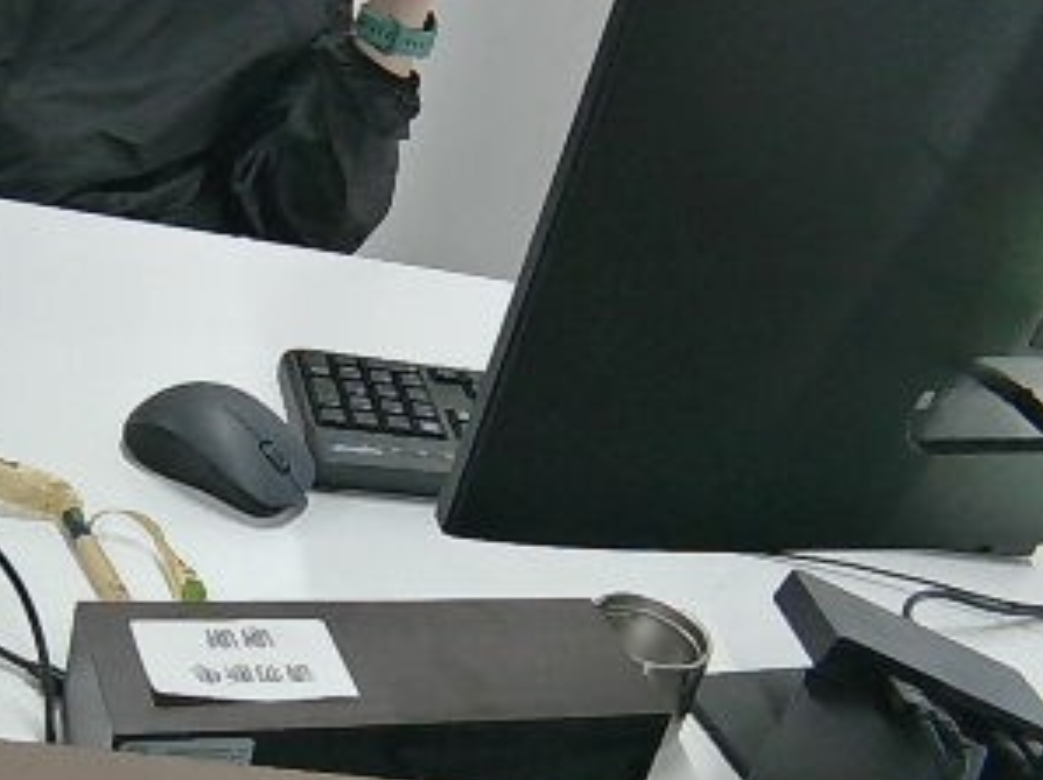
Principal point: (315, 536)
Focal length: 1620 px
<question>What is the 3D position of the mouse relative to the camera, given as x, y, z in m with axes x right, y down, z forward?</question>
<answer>(-0.056, -0.053, 0.838)</answer>
